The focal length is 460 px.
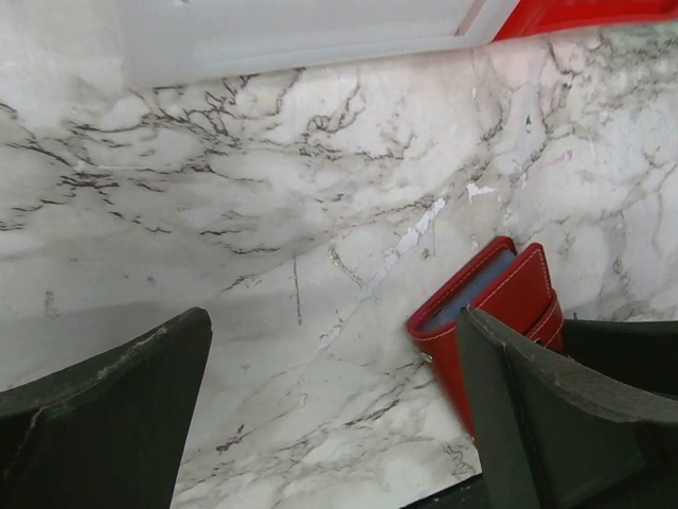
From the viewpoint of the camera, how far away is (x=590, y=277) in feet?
0.927

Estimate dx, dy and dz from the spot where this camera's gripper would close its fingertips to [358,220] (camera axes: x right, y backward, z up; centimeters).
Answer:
(0.9, -4.1, 3.5)

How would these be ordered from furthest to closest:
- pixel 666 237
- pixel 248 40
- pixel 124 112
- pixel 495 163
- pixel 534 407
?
pixel 666 237
pixel 495 163
pixel 124 112
pixel 248 40
pixel 534 407

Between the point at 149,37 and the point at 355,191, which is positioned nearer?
the point at 149,37

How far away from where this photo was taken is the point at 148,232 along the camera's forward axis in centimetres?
15.3

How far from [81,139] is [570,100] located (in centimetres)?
22.3

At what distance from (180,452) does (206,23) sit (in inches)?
4.24

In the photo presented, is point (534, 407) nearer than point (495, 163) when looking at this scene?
Yes

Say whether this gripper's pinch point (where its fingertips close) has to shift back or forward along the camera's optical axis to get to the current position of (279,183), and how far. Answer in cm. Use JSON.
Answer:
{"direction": "forward", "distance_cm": 2.1}

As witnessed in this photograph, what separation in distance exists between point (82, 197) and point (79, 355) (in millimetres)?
52

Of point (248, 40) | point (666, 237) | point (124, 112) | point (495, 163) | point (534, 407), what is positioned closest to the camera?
point (534, 407)

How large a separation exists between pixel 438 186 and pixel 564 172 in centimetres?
8.8

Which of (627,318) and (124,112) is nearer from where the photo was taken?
(124,112)

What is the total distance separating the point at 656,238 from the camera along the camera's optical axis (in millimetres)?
308

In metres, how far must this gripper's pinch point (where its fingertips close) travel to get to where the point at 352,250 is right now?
0.049

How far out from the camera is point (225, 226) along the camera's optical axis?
0.540 ft

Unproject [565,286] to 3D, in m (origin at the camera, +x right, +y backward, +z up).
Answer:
(0.137, -0.272, -0.020)

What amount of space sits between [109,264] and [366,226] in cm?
9.7

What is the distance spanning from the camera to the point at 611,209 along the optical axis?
275mm

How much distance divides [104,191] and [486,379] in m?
0.125

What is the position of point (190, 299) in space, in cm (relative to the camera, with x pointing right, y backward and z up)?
(-5.3, -16.5, -1.6)

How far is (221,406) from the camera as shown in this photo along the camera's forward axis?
0.598 ft

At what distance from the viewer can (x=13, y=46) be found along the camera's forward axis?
12.5 centimetres

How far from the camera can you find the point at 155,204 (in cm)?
15.2

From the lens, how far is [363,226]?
7.58 inches

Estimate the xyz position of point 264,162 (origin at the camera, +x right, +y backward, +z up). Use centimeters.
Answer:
(-2.6, -16.6, 3.3)

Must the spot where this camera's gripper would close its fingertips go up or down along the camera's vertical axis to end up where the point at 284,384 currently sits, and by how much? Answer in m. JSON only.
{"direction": "down", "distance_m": 0.034}
